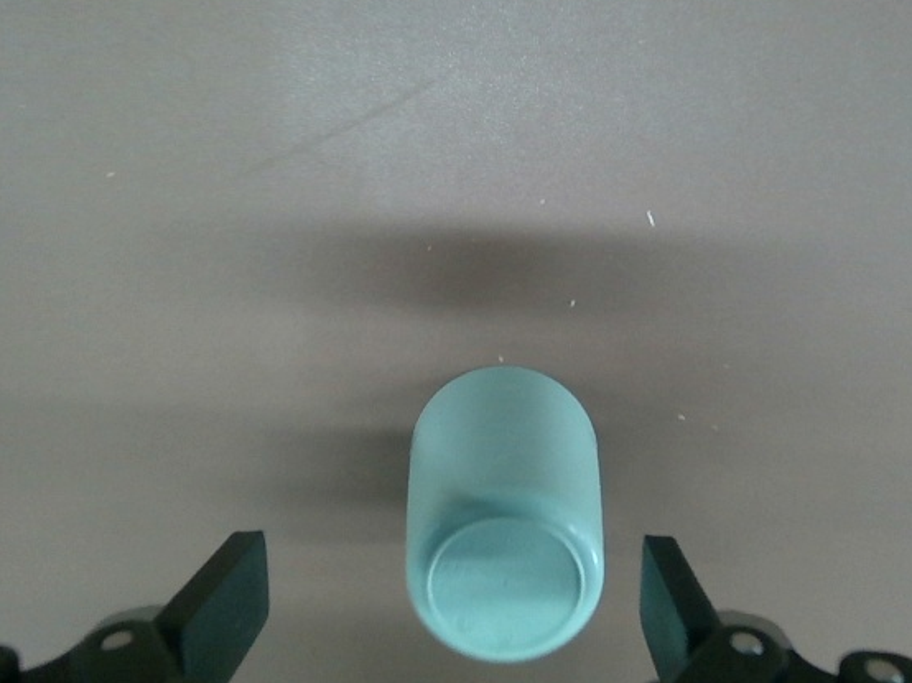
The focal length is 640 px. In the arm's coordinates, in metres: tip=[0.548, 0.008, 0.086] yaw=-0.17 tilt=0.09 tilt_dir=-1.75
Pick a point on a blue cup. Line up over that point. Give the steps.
Blue cup: pixel (504, 486)
Where the gripper would land: (461, 542)
Offset right in the image ≈ 0.011 m
Offset up in the image ≈ 0.012 m
Image right, in the arm's axes = (cos(yaw), sin(yaw)) = (cos(-0.17), sin(-0.17)) = (0.986, -0.169)
Image up, in the arm's axes = (-sin(yaw), cos(yaw)) = (0.169, 0.986)
Move = offset right × image right + offset up × image up = 0.011 × (0.986, -0.169) + 0.012 × (0.169, 0.986) = (0.013, 0.010) m
Goal = tip + move = (0.548, 0.008) + (0.013, 0.010) = (0.561, 0.018) m
Distance to move = √(0.013² + 0.010²) = 0.016 m
Already lined up (within 0.02 m)? 0.016 < 0.02, so yes
